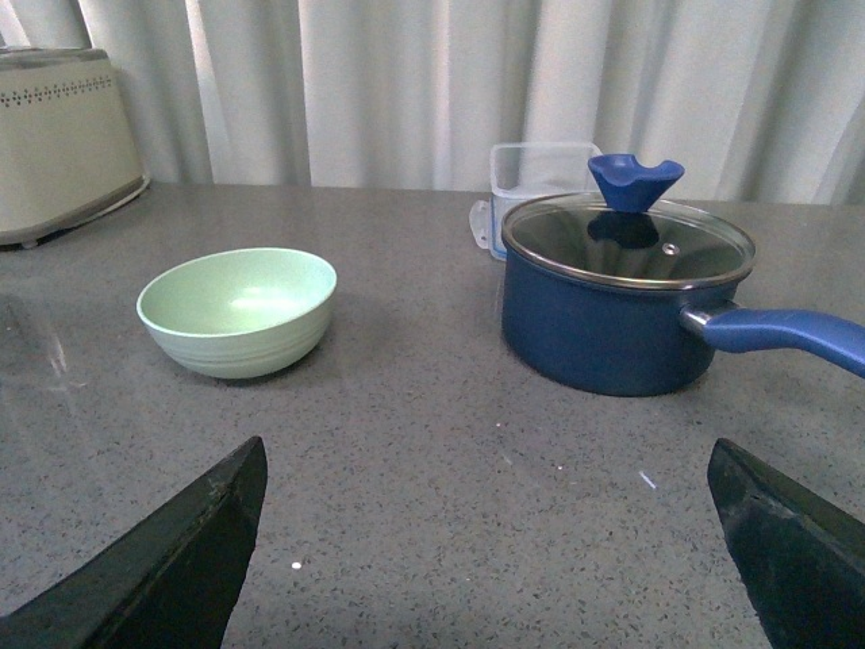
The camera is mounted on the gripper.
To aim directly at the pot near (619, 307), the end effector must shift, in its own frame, down.
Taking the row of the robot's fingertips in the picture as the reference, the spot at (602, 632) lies below it.
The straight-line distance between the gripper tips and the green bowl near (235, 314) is 381 mm.
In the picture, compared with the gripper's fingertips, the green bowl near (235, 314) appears higher.
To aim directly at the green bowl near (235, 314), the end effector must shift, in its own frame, down.
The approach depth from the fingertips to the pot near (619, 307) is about 216 mm.
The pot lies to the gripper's right.
